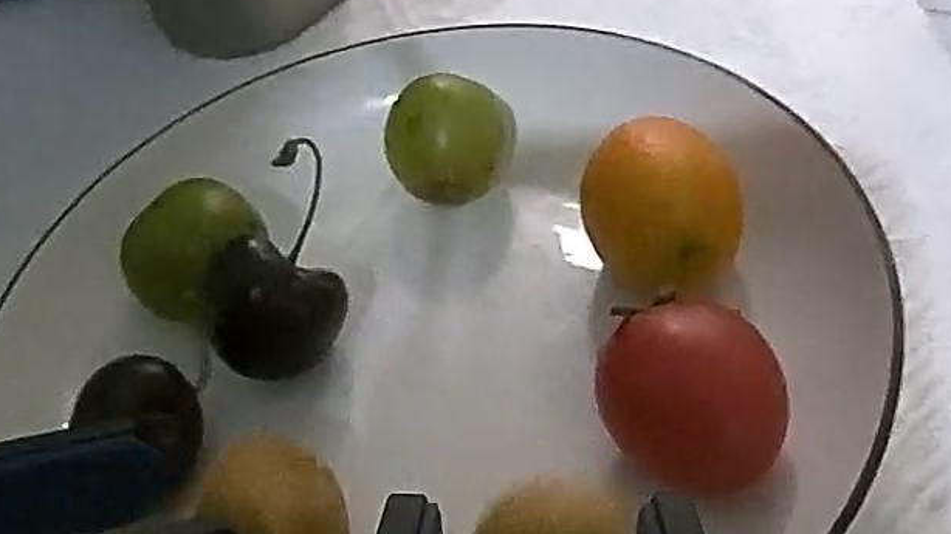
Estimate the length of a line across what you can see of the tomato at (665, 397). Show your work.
Physical size ≈ 3.0 cm
Edges: (597, 397), (787, 397)
Size in pixels = 787 − 597 = 190 px
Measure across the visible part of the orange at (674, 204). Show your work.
Physical size ≈ 3.1 cm
Edges: (580, 204), (741, 204)
Size in pixels = 741 − 580 = 161 px
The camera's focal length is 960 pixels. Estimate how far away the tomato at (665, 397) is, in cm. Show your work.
Distance = focal length × physical size / size in pixels = 960 × 3.0 / 190 = 15.2 cm
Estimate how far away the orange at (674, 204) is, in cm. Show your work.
Distance = focal length × physical size / size in pixels = 960 × 3.1 / 161 = 18.5 cm
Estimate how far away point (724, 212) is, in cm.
17.3
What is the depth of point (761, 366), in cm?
14.6
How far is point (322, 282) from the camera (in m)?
0.178
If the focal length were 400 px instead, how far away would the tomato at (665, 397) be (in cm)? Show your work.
Distance = focal length × physical size / size in pixels = 400 × 3.0 / 190 = 6.3 cm
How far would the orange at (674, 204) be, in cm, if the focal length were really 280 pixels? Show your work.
Distance = focal length × physical size / size in pixels = 280 × 3.1 / 161 = 5.4 cm
